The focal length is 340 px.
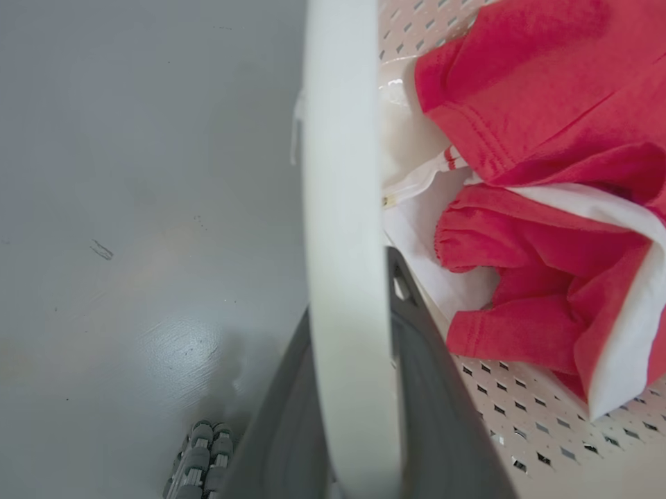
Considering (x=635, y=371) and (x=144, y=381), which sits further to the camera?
(x=144, y=381)

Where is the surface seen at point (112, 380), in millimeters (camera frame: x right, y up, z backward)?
(-208, -124, -332)

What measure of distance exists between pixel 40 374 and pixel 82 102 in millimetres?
251

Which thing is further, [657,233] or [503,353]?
[503,353]

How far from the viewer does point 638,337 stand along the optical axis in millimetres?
134

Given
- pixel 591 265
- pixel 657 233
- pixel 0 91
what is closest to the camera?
pixel 657 233

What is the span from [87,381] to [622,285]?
411 mm

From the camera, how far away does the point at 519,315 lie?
17.2cm

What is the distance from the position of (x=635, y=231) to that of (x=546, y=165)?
0.148 ft

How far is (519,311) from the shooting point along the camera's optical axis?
6.81 inches

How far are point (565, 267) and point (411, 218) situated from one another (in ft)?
0.267

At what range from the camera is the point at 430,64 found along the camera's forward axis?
0.163 m

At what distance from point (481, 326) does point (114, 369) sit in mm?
330

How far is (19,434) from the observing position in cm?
32.3

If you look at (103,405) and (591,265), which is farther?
(103,405)

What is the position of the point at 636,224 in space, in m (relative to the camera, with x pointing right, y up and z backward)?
(0.122, 0.010, -0.126)

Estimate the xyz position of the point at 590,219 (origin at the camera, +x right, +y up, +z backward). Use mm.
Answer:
(111, 13, -137)

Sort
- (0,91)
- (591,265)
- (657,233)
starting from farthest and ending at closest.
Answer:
(0,91) > (591,265) > (657,233)

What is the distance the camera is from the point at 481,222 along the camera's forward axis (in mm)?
166

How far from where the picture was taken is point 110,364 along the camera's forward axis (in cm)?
32.8

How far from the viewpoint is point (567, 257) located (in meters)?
0.161

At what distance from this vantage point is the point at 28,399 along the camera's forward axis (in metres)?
0.318

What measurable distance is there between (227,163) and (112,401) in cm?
25.5
